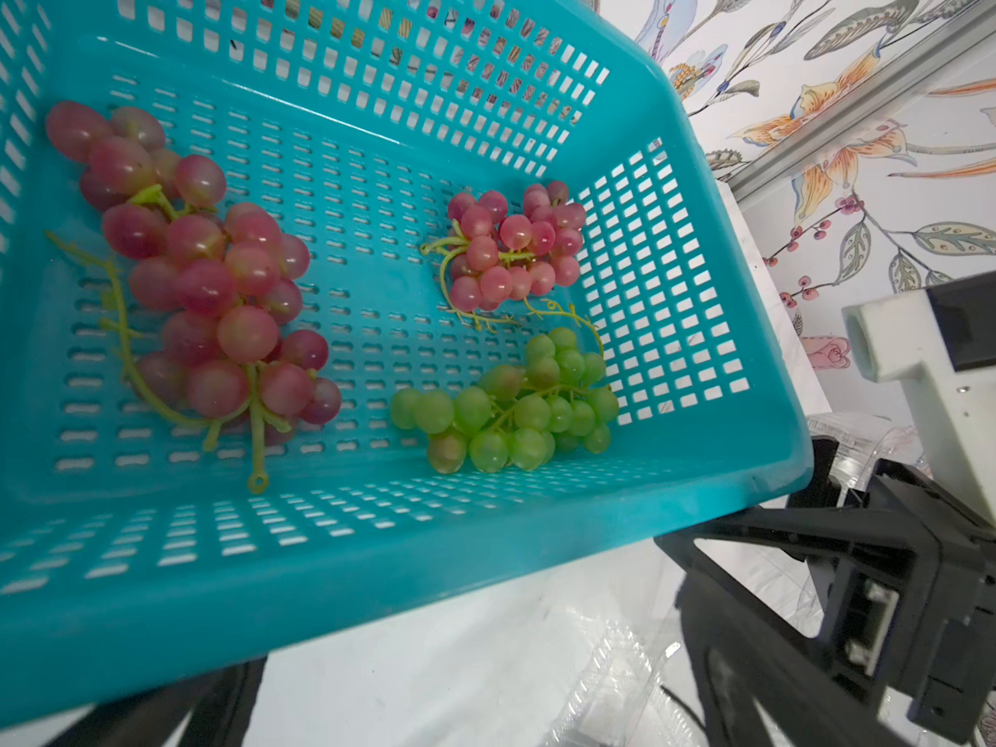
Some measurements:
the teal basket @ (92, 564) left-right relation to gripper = left
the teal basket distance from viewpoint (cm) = 7.9
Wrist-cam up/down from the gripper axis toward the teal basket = up
